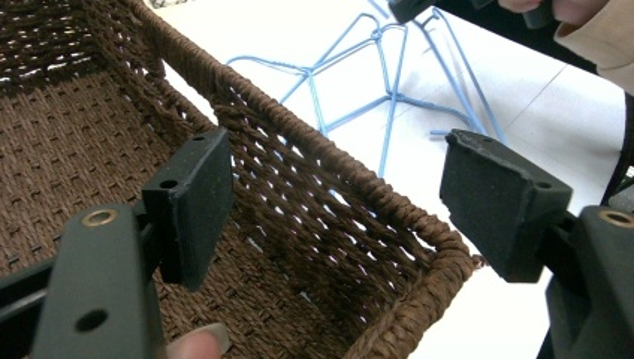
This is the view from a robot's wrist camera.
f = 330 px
1. Farther one, the basket located at (68, 150) or point (85, 68)?
point (85, 68)
2. Roughly how far is point (196, 247) from the basket located at (68, 150) in the actual scene, in millimeters? No need to be exact.
248
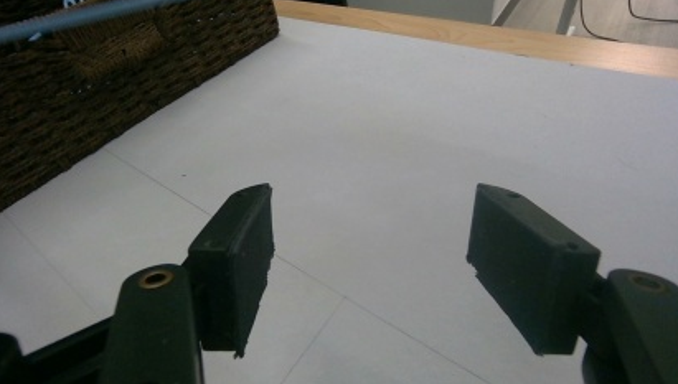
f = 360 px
3. Farther one, point (221, 38) or the basket located at (114, 86)?
point (221, 38)
4. Roughly how far is the basket located at (114, 86) from point (627, 224) in the actual scene, in millimeters? No need to be exact.
413
